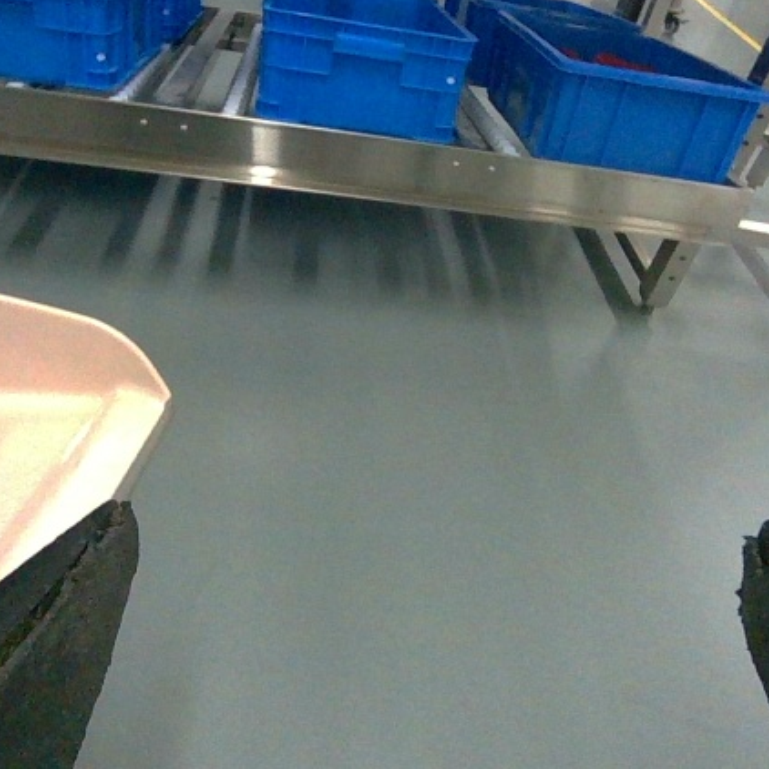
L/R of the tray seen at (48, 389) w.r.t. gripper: left
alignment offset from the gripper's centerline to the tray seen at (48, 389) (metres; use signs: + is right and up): -0.13, -0.08
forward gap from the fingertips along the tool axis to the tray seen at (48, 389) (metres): 0.15
